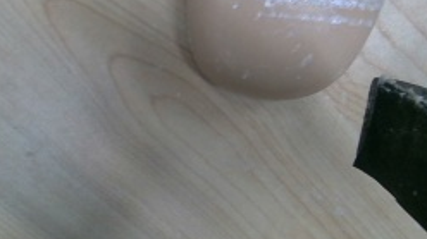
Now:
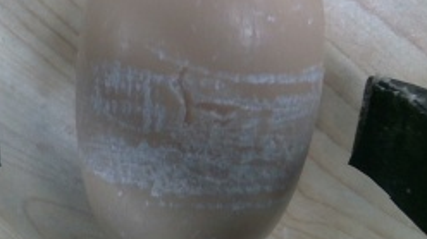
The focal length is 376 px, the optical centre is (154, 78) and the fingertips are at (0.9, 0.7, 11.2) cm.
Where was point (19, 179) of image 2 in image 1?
[110, 33]
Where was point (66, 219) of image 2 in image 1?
[147, 78]
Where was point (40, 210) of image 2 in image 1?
[124, 68]
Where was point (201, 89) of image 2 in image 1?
out of view
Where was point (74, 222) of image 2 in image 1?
[155, 81]
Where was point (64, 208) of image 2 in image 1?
[147, 66]
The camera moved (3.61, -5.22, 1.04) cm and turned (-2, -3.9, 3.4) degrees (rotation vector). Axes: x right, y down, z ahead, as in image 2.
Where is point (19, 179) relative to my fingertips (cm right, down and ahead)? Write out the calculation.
Same point in image 1: (110, 33)
Lens distortion: small
Corrected for the turn = (110, 33) rotated by (2, 3.9, -3.4) degrees = (133, 22)
Disparity in y = 22 − 179 = -157 px
Pixels from centre = 22 − 78 = -56 px
Depth = (focal length × move down − pixels from centre × move ahead) ÷ disparity = (376 × (-5.22) − (-56) × 1.04) ÷ (-157) = (-1962.72 − (-58.24)) ÷ (-157) = -1904.48 ÷ (-157) = 12.1 cm
Right of the camera = (x − centre x) × depth ÷ focal length = (19 − 154) × 12.1 ÷ 376 = -4.3 cm
Down from the camera = (y − centre y) × depth ÷ focal length = (179 − 78) × 12.1 ÷ 376 = 3.3 cm
Offset = (right, down, depth) − fingertips = (-4.3, 3.3, 12.1) − (0.9, 0.7, 11.2) = (-5.2, 2.6, 0.9) cm
Would the fingertips close on that exact spot? no
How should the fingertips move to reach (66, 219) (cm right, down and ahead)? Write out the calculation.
Same point in image 1: (147, 78)
Lens distortion: small
Corrected for the turn = (147, 78) rotated by (2, 3.9, -3.4) degrees = (172, 65)
Disparity in y = 65 − 219 = -154 px
Pixels from centre = 65 − 78 = -13 px
Depth = (focal length × move down − pixels from centre × move ahead) ÷ disparity = (376 × (-5.22) − (-13) × 1.04) ÷ (-154) = (-1962.72 − (-13.52)) ÷ (-154) = -1949.2 ÷ (-154) = 12.7 cm
Right of the camera = (x − centre x) × depth ÷ focal length = (66 − 154) × 12.7 ÷ 376 = -3.0 cm
Down from the camera = (y − centre y) × depth ÷ focal length = (219 − 78) × 12.7 ÷ 376 = 4.8 cm
Offset = (right, down, depth) − fingertips = (-3.0, 4.8, 12.7) − (0.9, 0.7, 11.2) = (-3.9, 4.1, 1.5) cm
Would the fingertips close on that exact spot? no
